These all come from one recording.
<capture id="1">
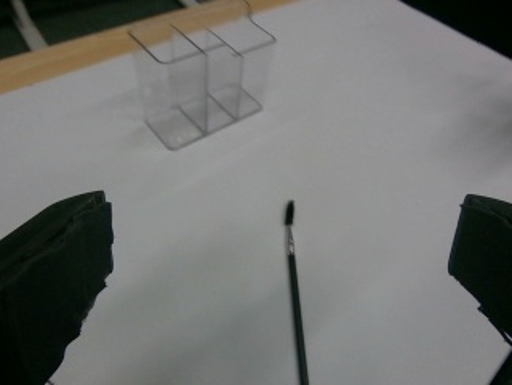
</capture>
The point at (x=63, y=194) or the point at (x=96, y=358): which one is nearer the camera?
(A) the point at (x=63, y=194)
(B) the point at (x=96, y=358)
B
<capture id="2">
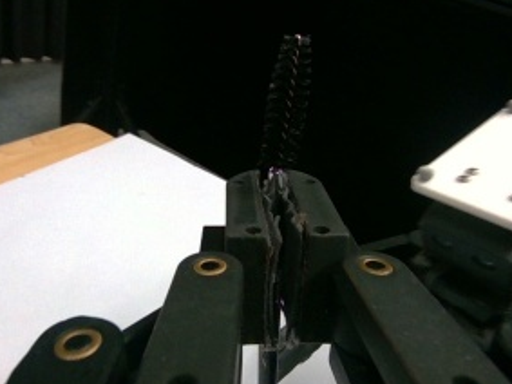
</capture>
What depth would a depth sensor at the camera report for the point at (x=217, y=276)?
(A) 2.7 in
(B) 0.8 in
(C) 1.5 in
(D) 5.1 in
A
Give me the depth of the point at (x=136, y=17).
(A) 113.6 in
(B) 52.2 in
B
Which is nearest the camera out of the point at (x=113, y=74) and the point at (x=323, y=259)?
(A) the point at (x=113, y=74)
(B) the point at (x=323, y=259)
B
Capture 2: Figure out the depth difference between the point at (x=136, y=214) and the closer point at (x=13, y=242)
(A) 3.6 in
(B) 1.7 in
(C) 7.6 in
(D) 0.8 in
A
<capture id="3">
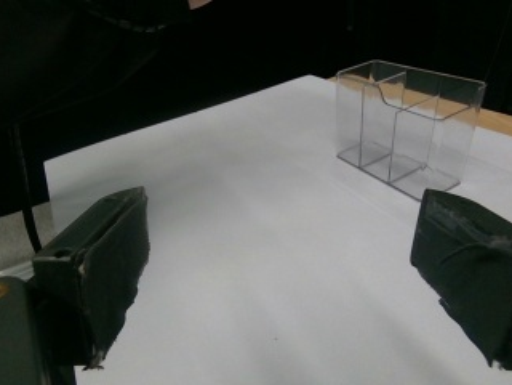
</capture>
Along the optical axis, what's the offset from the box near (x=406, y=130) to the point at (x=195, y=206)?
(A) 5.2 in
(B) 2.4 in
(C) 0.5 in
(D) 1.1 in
B
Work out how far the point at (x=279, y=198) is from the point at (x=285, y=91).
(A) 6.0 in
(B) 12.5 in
B
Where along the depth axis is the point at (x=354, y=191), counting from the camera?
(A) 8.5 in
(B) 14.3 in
B
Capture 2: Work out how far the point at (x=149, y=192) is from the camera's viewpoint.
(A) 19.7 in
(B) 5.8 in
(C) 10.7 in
A
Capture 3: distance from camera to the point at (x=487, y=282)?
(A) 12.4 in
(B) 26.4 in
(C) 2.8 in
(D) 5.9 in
C
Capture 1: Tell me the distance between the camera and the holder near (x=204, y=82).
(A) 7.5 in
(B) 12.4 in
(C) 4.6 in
B
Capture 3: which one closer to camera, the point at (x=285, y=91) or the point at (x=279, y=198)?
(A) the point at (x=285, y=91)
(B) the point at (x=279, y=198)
B
